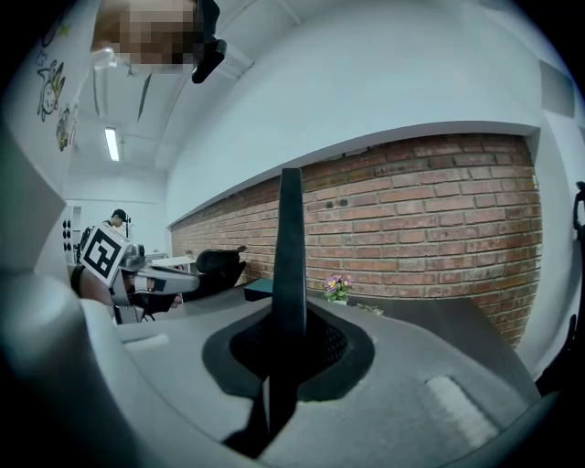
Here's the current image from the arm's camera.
(1) does pixel (x=175, y=171) exceed 400cm in distance from the camera
Reply YES or NO.
Solution: NO.
(2) Range to pixel (x=333, y=225)?
Solution: 64.4cm.
(3) Depth order question: does pixel (x=350, y=109) come after pixel (x=409, y=314) going away from the camera? Reply YES or NO.
Solution: YES.
